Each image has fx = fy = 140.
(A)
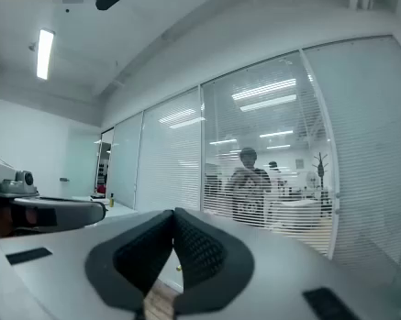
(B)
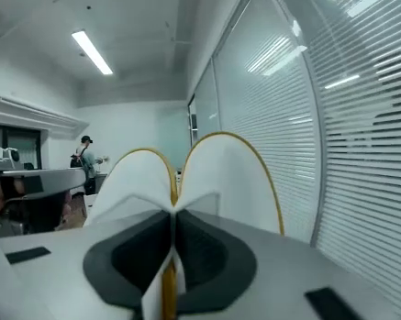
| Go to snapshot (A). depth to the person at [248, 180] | 1133mm. |
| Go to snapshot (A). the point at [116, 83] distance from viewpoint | 2418mm. |
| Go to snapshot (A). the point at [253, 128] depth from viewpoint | 1135mm. |
